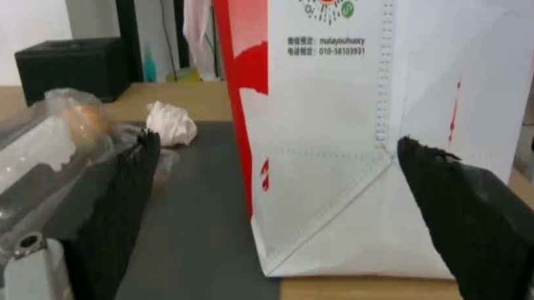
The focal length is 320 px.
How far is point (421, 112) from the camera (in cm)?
24.7
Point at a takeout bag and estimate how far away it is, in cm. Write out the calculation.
Position in the image: (395, 96)
Endpoints: (230, 96), (527, 96)
Apparent span = 527 - 230 = 297 px
Actual span ≈ 24.8 cm
Depth = focal length × actual span / apparent span = 320 × 24.8 / 297 = 26.7 cm
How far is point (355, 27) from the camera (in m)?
0.24
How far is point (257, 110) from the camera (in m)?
0.28
